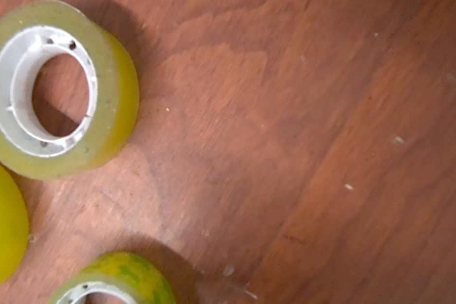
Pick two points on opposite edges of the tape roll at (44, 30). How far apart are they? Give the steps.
Real span ~ 4.7 cm
Opposite edges: (29, 4), (77, 171)
Span in the image = sqrt((77 - 29)**2 + (171 - 4)**2) = 174 px
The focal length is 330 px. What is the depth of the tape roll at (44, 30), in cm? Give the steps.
Distance = focal length * real span / span in the image = 330 * 4.7 / 174 = 8.9 cm
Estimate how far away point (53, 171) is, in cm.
9.5
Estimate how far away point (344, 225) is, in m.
0.10
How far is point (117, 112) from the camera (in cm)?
9.4
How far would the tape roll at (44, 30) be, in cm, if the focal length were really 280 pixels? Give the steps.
Distance = focal length * real span / span in the image = 280 * 4.7 / 174 = 7.6 cm
